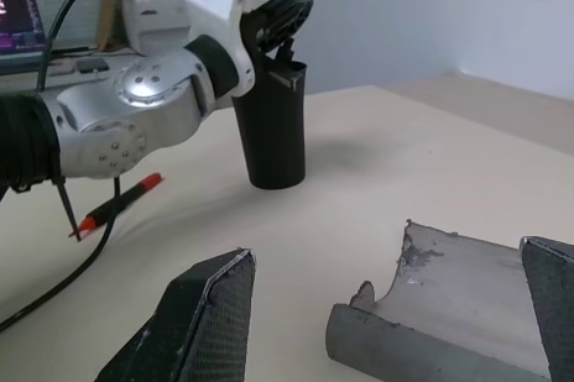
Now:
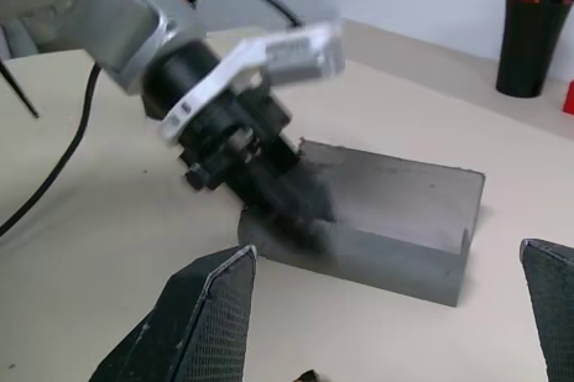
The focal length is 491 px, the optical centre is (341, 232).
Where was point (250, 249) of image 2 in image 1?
on the gripper
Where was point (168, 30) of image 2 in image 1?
moved
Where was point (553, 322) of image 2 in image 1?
on the gripper
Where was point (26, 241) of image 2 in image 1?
[110, 324]
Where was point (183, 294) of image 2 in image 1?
on the gripper
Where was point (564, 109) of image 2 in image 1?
out of view
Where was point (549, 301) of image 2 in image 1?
on the gripper
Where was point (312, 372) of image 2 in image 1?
out of view
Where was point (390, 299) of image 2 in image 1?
out of view
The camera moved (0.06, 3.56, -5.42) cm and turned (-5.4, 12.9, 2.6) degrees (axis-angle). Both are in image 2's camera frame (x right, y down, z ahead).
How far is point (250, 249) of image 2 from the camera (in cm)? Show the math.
Match in image 1: it moves with the camera, so can't triangulate
Depth ≈ 10.2 cm
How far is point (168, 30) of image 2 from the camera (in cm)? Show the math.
Match in image 1: it moved, so can't triangulate
Depth ≈ 26.7 cm
